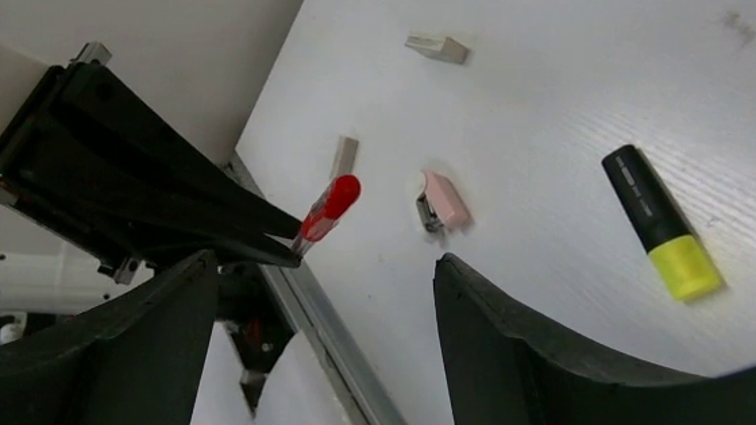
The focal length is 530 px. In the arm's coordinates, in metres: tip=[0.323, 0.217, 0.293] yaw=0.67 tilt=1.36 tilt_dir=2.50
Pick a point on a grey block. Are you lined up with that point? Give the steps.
Grey block: at (439, 49)
Where the gripper would land if it went straight down: (683, 334)
Offset right in the picture ≈ -0.139 m
Offset up in the picture ≈ 0.263 m
Picture right, in the arm's axes = (cos(yaw), sin(yaw)) = (cos(0.67), sin(0.67)) = (0.784, 0.621)
Picture up, in the arm's axes = (-sin(yaw), cos(yaw)) = (-0.621, 0.784)
Move = offset right × picture right + offset up × picture up = -0.139 × (0.784, 0.621) + 0.263 × (-0.621, 0.784) = (-0.272, 0.120) m
Target = tip + move = (0.323, 0.217) + (-0.272, 0.120) = (0.051, 0.337) m
Distance to move = √((-0.272)² + 0.120²) = 0.297 m
Lined up (within 0.02 m)? 0.297 ≥ 0.02, so no
